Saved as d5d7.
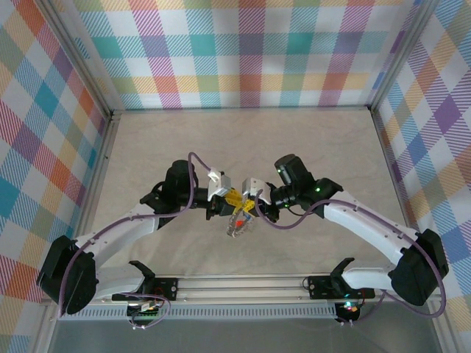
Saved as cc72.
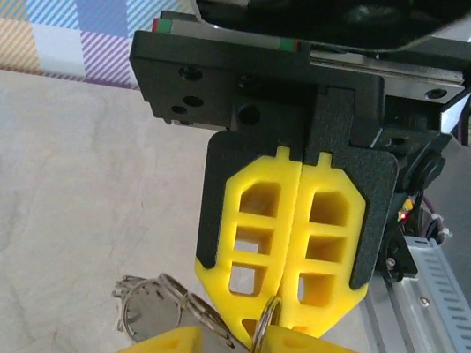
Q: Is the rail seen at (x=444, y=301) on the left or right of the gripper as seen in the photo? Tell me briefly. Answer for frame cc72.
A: Right, I think.
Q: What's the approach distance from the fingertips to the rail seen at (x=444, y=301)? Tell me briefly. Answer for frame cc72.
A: Around 22.6 centimeters forward.
